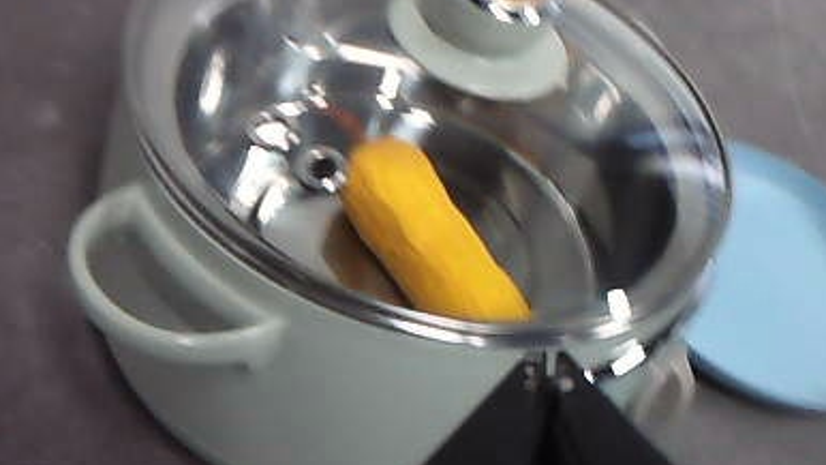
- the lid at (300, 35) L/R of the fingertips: left
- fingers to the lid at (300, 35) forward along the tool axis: 12.0 inches
